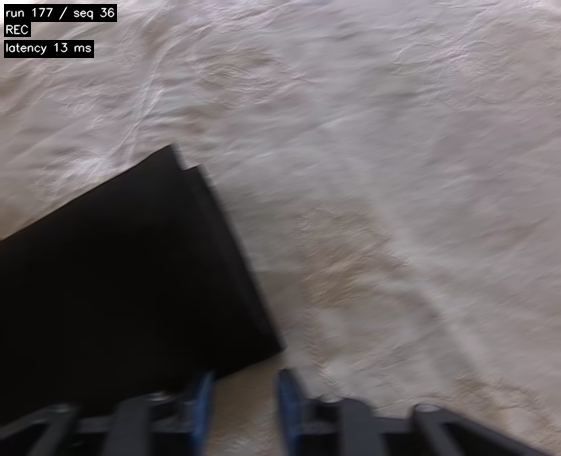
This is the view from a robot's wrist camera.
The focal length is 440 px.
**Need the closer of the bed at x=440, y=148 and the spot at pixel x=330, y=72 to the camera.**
bed at x=440, y=148

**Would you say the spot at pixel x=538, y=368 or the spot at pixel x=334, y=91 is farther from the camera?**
spot at pixel x=334, y=91

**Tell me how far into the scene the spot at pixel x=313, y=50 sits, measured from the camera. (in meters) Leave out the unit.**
0.254

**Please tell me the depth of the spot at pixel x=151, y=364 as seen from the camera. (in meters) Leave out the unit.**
0.162

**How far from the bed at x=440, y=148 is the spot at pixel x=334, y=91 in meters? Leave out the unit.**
0.067

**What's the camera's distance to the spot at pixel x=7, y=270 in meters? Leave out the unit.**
0.177

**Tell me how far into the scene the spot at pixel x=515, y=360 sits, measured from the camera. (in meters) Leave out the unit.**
0.145

